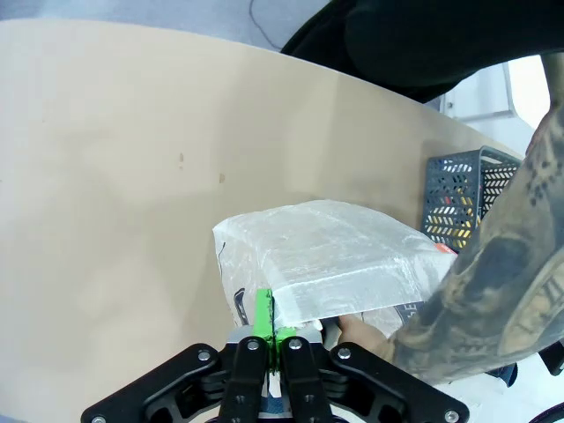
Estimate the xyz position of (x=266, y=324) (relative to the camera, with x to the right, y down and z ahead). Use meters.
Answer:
(-0.009, 0.039, 0.124)

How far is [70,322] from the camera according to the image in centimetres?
24.0

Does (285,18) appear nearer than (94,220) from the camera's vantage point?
No

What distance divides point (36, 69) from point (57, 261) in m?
0.183

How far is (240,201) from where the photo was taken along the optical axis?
12.11 inches

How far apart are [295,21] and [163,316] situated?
152.0 centimetres

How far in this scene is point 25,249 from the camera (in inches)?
8.51

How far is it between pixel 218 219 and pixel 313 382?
23.4cm

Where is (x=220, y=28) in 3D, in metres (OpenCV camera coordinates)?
(-0.297, -0.877, 1.186)

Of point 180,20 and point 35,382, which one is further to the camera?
point 180,20

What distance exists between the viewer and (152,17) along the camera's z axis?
1059 millimetres

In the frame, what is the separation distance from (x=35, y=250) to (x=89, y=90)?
0.153m

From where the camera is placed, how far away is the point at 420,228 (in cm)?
42.6

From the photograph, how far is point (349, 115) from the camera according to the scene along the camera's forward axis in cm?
35.7

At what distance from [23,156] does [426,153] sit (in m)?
0.484

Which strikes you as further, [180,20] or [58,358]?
[180,20]

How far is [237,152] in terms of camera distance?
0.303m

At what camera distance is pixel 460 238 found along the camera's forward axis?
36.2cm

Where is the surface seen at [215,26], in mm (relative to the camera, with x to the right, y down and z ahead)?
(-319, -882, 1175)

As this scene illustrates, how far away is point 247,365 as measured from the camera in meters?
0.094

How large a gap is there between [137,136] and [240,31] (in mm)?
1252
